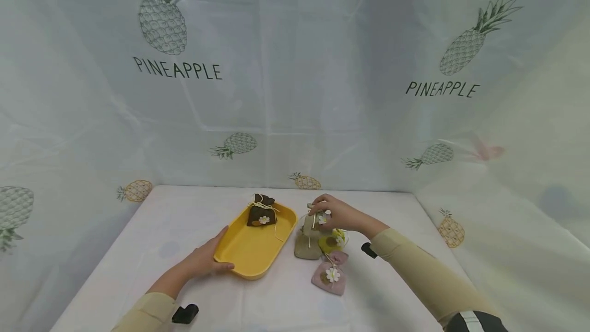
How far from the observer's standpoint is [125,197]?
0.654 metres

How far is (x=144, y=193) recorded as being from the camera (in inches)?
28.79

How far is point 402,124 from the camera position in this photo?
598mm

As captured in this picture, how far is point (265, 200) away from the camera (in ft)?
2.081

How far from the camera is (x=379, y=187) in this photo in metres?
0.813

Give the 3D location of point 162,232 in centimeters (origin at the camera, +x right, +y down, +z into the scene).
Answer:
(-38.8, 21.6, 61.6)

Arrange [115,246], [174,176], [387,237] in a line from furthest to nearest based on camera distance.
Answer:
1. [174,176]
2. [115,246]
3. [387,237]

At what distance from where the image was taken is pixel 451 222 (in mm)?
673

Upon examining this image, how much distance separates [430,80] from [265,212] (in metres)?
0.562

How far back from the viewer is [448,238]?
666 mm

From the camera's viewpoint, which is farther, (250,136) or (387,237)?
(250,136)

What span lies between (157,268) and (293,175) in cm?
47.8

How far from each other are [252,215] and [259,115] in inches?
13.02

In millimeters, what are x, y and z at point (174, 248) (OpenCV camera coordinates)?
(-332, 252, 579)

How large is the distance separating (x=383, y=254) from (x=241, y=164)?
0.489 m

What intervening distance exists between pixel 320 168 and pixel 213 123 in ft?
1.238

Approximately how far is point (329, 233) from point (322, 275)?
116mm

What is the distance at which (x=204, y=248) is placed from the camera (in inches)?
20.09

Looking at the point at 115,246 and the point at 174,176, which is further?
the point at 174,176

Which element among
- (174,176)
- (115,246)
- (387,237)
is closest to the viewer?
(387,237)

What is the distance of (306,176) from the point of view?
2.484ft

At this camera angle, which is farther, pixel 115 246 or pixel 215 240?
pixel 115 246

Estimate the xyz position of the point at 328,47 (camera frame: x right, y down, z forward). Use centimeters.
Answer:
(7.1, -27.4, 44.0)
